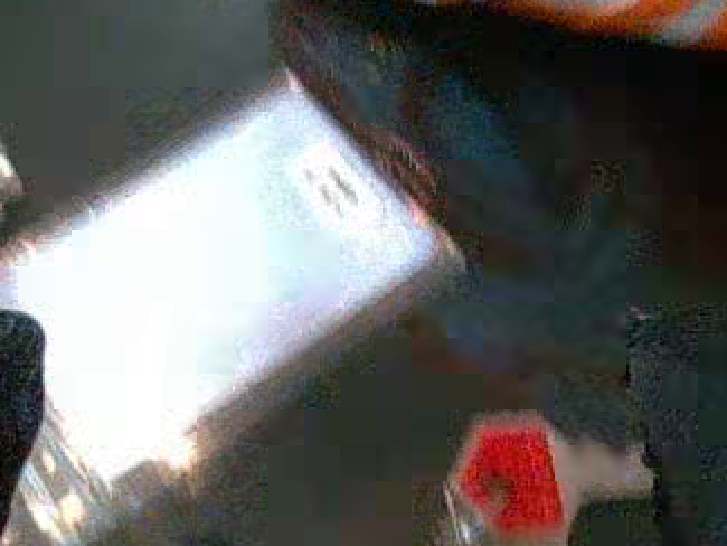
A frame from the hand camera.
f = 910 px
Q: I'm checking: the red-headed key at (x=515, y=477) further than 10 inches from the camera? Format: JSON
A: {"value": false}
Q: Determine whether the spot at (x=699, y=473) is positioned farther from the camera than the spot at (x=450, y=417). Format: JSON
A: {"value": false}
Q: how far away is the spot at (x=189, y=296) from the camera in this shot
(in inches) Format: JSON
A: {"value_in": 7}
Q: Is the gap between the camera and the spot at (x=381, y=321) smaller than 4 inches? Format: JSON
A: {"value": false}
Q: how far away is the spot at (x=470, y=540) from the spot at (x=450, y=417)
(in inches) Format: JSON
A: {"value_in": 1}
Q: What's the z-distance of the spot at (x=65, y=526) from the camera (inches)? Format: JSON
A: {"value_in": 6}
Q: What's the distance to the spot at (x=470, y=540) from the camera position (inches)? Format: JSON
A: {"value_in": 6}
